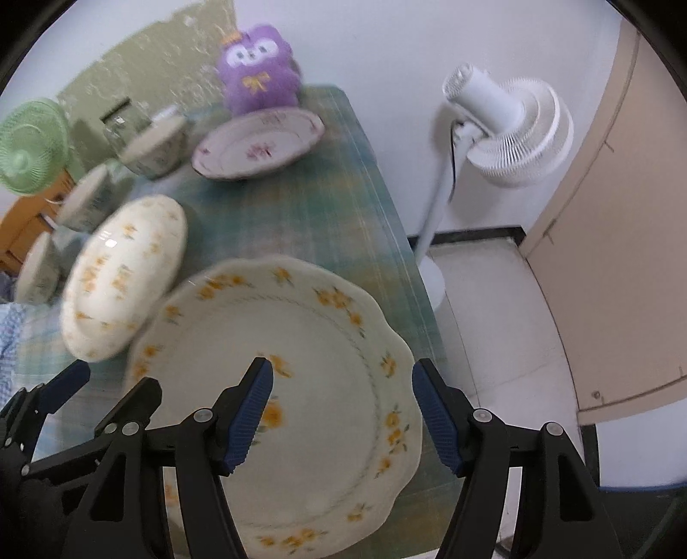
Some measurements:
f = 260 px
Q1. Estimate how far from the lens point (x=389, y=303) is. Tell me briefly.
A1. The depth is 8.1 inches.

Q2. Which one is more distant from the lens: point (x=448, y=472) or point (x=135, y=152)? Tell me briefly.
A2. It would be point (x=135, y=152).

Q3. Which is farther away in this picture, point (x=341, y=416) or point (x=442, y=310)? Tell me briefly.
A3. Point (x=442, y=310).

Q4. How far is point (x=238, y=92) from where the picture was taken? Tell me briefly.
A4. Its depth is about 12.6 inches.

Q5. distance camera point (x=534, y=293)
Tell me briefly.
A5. Its depth is about 38.6 inches.

